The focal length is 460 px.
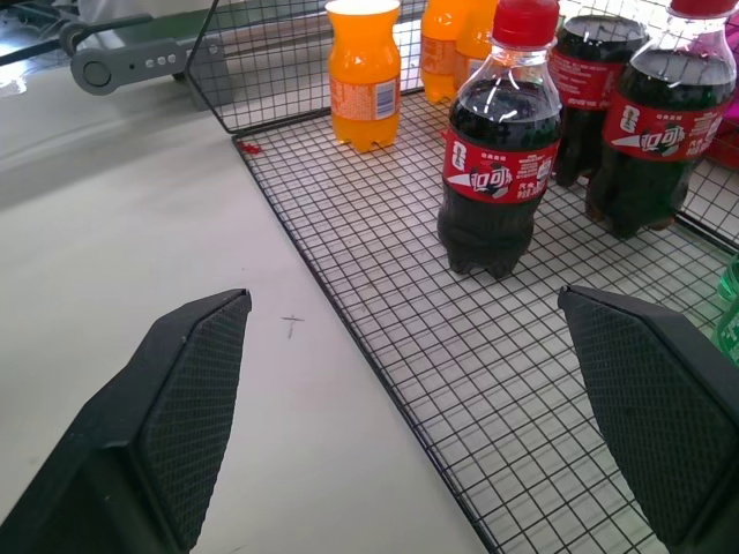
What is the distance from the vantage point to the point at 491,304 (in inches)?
11.35

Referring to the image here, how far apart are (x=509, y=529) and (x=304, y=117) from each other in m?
0.409

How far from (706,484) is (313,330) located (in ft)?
0.750

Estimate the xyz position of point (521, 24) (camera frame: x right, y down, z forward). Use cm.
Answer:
(7.2, -11.6, 21.0)

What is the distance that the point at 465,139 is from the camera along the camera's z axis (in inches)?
9.52

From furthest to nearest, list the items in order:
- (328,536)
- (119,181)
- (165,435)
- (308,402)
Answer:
(119,181), (308,402), (328,536), (165,435)

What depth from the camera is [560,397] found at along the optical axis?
0.787 feet

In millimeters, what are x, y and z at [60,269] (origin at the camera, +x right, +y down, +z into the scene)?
(-216, -5, 321)

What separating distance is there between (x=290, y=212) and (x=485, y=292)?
0.533ft

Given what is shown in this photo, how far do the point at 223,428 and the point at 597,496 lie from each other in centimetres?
19.1

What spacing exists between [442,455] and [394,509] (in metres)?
0.034

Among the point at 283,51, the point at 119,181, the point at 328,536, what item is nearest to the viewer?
the point at 328,536

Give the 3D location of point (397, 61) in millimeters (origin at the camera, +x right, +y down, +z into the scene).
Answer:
(27, -178, 378)

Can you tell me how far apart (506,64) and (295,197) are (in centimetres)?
20.0

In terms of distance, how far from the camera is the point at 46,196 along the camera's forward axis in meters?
0.387

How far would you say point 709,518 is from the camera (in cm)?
6.2

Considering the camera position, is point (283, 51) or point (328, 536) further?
point (283, 51)

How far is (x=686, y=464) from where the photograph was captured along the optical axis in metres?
0.064

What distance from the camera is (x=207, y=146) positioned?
1.442 ft

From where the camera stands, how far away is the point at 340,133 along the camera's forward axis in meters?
0.417

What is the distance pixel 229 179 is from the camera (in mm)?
397

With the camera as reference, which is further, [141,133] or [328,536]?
[141,133]

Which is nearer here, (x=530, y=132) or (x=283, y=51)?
(x=530, y=132)
